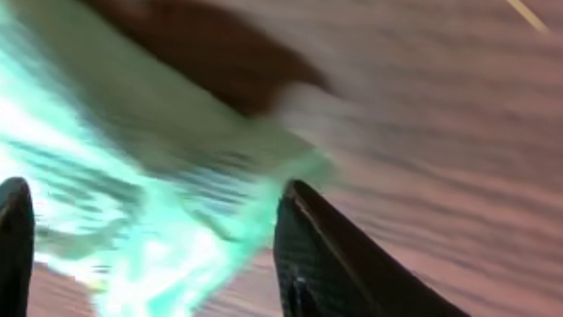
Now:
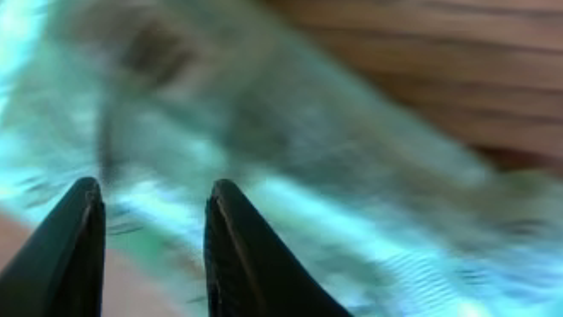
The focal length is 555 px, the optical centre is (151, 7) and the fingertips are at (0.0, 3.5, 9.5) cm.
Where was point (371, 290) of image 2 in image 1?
[127, 206]
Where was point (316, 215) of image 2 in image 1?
[72, 146]
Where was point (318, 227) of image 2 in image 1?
[79, 155]
